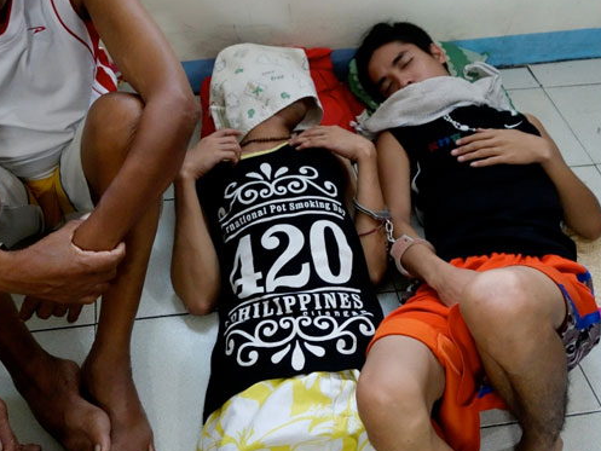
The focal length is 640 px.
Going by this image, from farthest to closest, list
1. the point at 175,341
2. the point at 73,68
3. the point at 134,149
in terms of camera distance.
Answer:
1. the point at 175,341
2. the point at 73,68
3. the point at 134,149

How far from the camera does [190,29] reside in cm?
179

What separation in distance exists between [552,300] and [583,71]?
4.03 feet

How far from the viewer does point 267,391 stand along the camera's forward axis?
1.14 meters

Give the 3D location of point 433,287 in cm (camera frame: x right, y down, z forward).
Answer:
(26, 12, 130)

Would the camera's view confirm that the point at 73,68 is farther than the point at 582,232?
No

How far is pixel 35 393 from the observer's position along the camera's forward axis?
1220 mm

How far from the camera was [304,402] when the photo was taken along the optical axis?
1.13 m

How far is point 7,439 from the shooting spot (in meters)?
1.01

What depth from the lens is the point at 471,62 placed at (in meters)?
1.88

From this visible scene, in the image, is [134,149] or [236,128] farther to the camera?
[236,128]

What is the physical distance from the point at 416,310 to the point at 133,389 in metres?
0.59

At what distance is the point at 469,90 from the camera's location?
159cm

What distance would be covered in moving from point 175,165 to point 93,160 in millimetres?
187

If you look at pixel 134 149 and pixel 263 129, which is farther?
pixel 263 129

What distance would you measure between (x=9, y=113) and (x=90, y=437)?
0.64 meters

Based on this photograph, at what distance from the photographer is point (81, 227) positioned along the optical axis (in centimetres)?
103

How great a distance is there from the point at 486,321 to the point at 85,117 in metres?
0.86

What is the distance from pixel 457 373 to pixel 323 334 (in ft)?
0.81

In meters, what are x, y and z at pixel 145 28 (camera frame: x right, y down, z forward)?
(-0.26, -0.33, 1.05)

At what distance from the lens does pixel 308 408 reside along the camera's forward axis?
1.13 meters

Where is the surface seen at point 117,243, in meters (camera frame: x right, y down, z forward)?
(-0.31, 0.03, 1.07)

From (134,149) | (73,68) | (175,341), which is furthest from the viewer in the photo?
(175,341)
